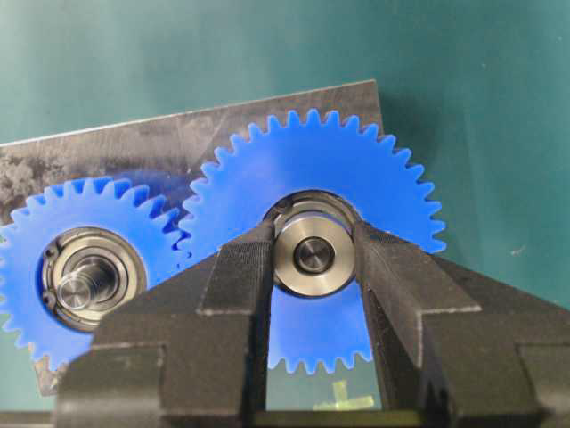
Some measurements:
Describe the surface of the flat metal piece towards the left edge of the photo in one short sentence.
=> It is grey with dark, blotchy stains.
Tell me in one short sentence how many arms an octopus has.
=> An octopus has eight arms.
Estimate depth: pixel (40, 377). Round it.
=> Approximately 9 inches.
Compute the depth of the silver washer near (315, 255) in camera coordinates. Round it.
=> Estimated at 6 inches.
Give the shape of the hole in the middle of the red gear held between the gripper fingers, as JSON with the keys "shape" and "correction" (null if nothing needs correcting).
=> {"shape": "round", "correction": "The gear between the gripper fingers is blue, not red."}
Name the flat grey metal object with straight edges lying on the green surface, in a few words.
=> A metal plate.
